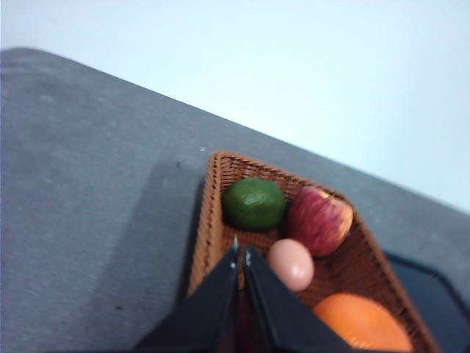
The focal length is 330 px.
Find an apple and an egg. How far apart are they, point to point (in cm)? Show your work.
Apple: at (318, 220), depth: about 35.5 cm
Egg: at (290, 265), depth: about 30.0 cm
Gap in the image plane: about 5.0 cm
Depth gap = 35.5 - 30.0 = 5.5 cm
Straight-line distance = sqrt(gap in the image plane^2 + depth gap^2) = sqrt(5.0^2 + 5.5^2) = 7.4 cm
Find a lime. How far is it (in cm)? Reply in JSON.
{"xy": [255, 204], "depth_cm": 35.2}
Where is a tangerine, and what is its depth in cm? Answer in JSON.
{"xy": [363, 323], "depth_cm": 23.5}
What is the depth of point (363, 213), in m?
0.59
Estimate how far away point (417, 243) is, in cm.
57.6
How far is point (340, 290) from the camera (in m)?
0.35
